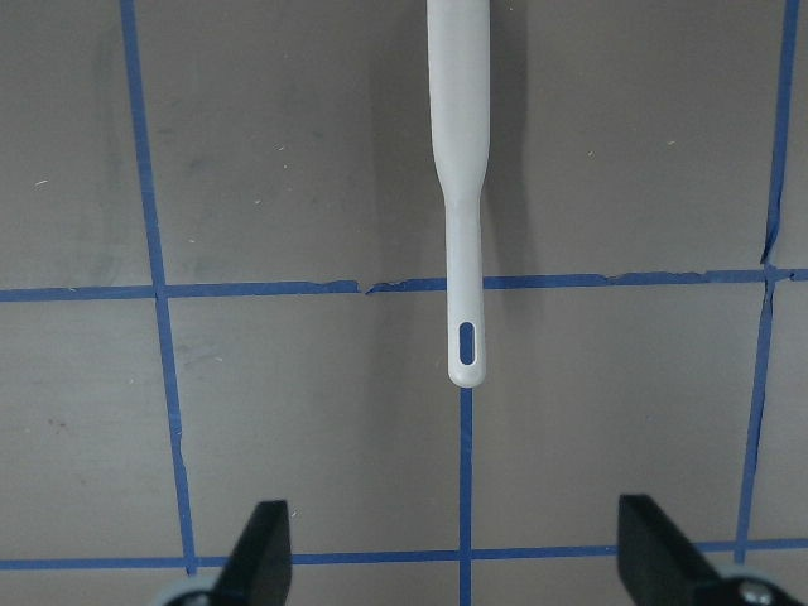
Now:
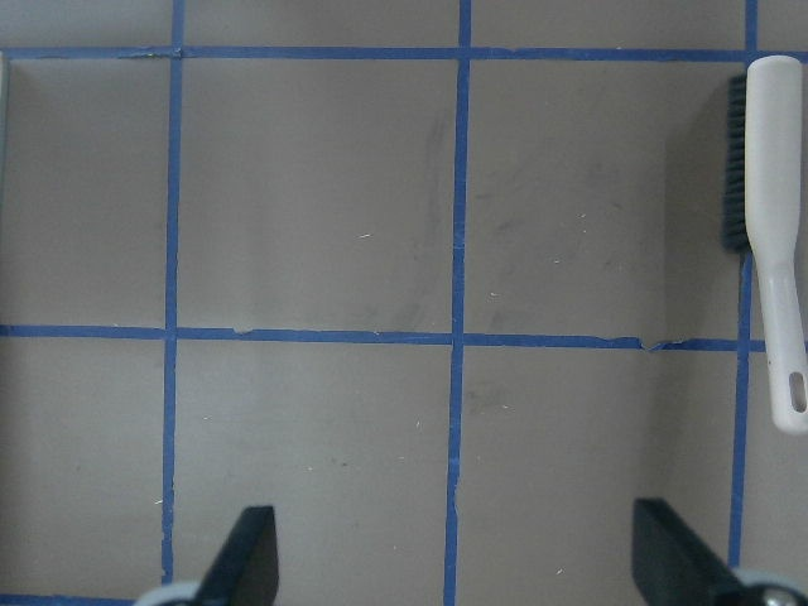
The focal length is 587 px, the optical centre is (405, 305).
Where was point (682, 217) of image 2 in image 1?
[391, 145]
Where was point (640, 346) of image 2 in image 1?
[357, 290]
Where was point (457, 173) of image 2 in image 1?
[134, 104]
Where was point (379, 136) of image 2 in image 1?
[38, 64]
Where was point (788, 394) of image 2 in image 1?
[457, 345]
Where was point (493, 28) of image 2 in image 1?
out of view
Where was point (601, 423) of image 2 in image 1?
[322, 371]
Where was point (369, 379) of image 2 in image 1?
[72, 338]
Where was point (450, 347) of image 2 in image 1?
[153, 300]
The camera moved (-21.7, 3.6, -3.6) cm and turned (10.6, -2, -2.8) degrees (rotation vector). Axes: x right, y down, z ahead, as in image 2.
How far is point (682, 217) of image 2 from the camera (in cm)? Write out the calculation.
In image 1: (391, 145)
Lens distortion: small
Corrected for the turn = (391, 145) rotated by (-10.6, 2, 2.8) degrees = (417, 257)
Parallax in x = 417 − 682 = -265 px
Pixels from centre = 417 − 405 = 12 px
Depth = (focal length × move right − pixels from centre × move ahead) / parallax = (587 × (-21.7) − 12 × (-3.6)) / (-265) = (-12737.9 − (-43.2)) / (-265) = -12694.7 / (-265) = 47.9 cm
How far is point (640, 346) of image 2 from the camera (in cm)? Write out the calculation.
In image 1: (357, 290)
Lens distortion: small
Corrected for the turn = (357, 290) rotated by (-10.6, 2, 2.8) degrees = (375, 397)
Parallax in x = 375 − 640 = -265 px
Pixels from centre = 375 − 405 = -30 px
Depth = (focal length × move right − pixels from centre × move ahead) / parallax = (587 × (-21.7) − (-30) × (-3.6)) / (-265) = (-12737.9 − 108) / (-265) = -12845.9 / (-265) = 48.5 cm
